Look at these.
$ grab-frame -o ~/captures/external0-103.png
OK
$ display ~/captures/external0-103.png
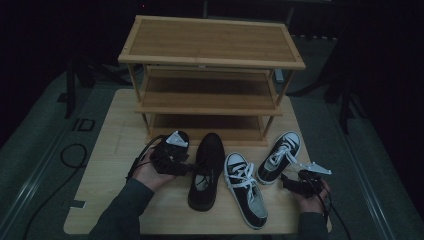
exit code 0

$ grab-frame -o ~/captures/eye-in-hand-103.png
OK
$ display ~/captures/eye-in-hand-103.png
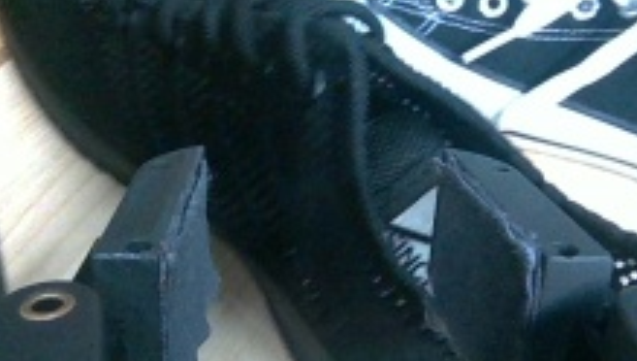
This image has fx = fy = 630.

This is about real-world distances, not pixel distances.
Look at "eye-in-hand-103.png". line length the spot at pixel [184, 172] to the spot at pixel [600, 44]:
7 inches
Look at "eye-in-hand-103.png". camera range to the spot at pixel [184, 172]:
4 inches
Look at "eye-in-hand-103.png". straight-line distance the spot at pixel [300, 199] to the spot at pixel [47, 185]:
5 inches
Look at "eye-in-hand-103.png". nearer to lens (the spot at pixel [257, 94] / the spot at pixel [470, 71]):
The spot at pixel [257, 94]
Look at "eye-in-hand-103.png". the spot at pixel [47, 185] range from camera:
9 inches
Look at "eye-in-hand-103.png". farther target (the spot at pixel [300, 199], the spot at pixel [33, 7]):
The spot at pixel [33, 7]
